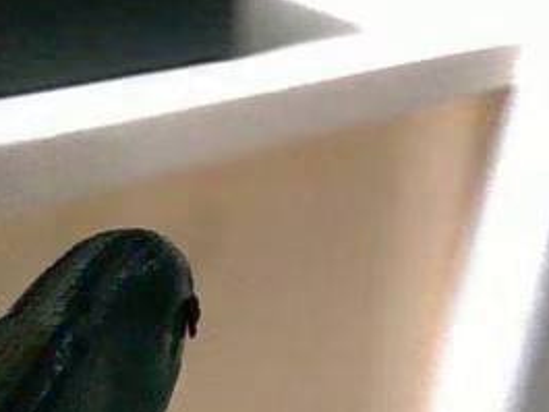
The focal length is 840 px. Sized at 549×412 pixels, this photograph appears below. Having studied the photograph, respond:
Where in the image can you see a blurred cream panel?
(245, 348)

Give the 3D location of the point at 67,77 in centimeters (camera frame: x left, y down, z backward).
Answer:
(10.5, -6.6, -45.4)

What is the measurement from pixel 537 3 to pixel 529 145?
0.341ft

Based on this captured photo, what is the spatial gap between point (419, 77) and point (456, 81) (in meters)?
0.036

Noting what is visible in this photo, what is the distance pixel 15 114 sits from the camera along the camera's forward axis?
0.420 m

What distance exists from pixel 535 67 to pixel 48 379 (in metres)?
0.572

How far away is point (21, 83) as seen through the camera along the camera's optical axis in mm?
438

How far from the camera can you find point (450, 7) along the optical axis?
0.646 metres

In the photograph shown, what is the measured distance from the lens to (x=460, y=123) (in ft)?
2.098

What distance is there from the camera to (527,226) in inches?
24.71

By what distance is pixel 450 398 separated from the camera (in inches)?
29.35

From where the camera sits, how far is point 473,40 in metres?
0.587

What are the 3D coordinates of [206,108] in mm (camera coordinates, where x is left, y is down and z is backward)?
(35, -51, -455)

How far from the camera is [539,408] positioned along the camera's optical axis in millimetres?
707

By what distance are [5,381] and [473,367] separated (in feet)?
2.235
